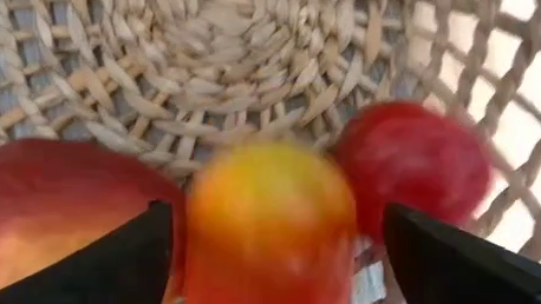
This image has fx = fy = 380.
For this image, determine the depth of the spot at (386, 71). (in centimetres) 18.8 centimetres or so.
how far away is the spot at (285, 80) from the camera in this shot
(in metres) I'd say 0.181 metres.
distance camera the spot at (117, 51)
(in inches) Its depth is about 6.8 inches.
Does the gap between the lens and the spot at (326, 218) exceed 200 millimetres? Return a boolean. False
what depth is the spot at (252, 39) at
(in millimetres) Estimated at 179 millimetres.
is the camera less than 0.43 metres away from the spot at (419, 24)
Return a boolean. True
